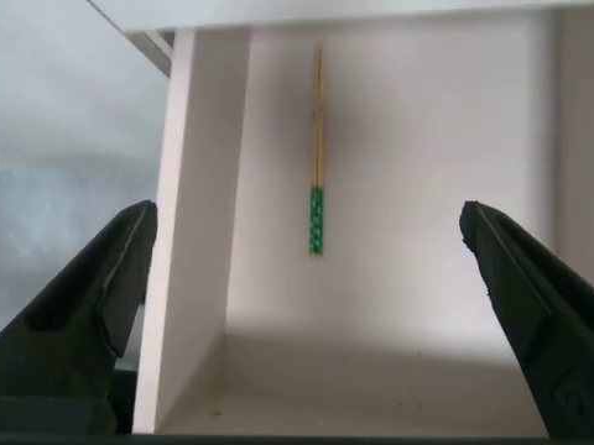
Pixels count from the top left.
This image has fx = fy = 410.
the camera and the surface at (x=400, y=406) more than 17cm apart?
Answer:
yes
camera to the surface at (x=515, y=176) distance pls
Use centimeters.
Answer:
39.6cm
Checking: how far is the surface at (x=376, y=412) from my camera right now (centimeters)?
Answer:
39.0cm
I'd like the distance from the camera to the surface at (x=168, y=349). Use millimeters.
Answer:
323mm
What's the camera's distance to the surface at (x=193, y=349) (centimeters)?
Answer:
36.3cm
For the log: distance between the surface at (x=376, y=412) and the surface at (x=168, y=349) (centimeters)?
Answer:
20.8cm
